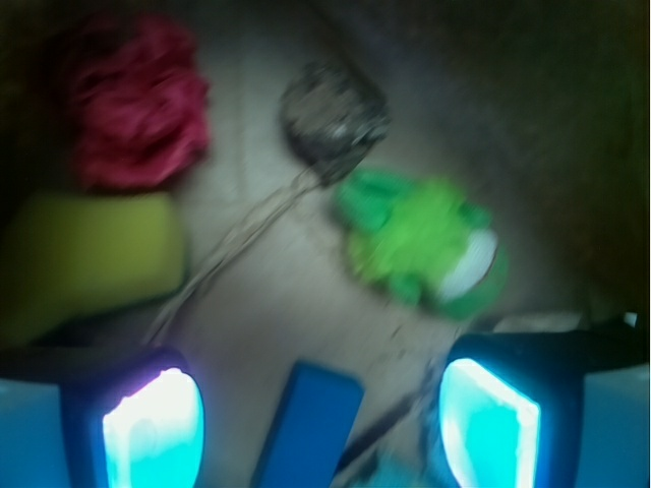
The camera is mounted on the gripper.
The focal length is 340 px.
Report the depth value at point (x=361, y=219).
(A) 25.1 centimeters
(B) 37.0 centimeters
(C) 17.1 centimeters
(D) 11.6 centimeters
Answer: D
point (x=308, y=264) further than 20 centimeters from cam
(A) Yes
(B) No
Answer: B
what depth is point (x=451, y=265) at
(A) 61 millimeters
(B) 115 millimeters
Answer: B
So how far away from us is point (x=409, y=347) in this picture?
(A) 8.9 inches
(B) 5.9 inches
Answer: B
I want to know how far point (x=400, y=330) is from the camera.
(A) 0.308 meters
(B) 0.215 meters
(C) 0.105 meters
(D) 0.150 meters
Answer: D
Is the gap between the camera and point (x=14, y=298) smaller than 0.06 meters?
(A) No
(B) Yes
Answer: A
